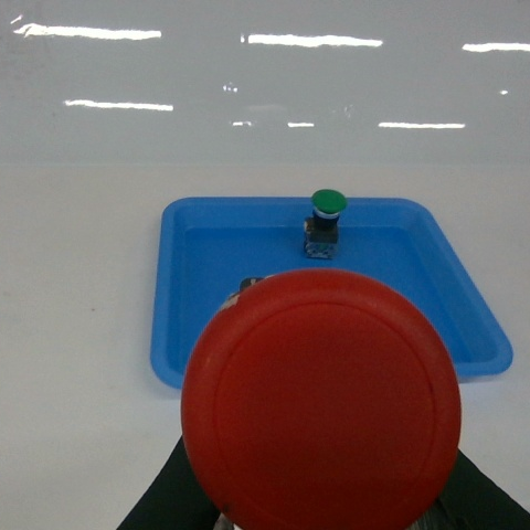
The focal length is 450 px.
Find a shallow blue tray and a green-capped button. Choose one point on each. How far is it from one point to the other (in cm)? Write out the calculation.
Shallow blue tray: pixel (220, 242), depth ≈ 52.4 cm
Green-capped button: pixel (328, 201), depth ≈ 47.4 cm
Offset across the image ≈ 12.5 cm
Depth offset = 52.4 - 47.4 = 5.0 cm
Total distance = sqrt(offset across the image^2 + depth offset^2) = sqrt(12.5^2 + 5.0^2) = 13.5 cm
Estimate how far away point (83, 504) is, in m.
0.323
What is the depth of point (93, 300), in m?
0.454
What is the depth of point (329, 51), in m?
0.625
